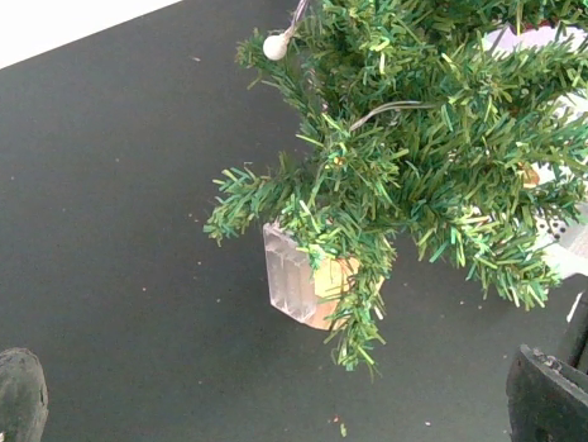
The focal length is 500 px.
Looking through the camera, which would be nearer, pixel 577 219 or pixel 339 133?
pixel 339 133

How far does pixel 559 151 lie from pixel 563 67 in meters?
0.041

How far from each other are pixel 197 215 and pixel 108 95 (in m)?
0.226

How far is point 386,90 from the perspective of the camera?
0.271 m

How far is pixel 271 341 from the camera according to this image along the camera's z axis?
43.2 centimetres

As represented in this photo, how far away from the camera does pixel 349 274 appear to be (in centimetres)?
30.4

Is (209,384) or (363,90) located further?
(209,384)

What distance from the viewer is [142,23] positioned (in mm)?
729

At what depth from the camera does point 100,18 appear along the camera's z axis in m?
0.694

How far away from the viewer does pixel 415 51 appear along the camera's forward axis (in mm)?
261

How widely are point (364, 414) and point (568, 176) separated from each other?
0.793 ft

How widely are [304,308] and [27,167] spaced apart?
0.333 metres

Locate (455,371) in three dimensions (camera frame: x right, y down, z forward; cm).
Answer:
(14.2, 13.2, 44.3)

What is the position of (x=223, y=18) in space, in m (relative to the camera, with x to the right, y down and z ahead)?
(-0.113, -0.323, 0.777)

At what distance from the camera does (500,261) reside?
0.288m

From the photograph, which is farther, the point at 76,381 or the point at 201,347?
the point at 201,347

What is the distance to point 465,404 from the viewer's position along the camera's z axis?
1.395 feet

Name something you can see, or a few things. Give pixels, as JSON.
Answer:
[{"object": "clear plastic battery case", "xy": [292, 274]}]
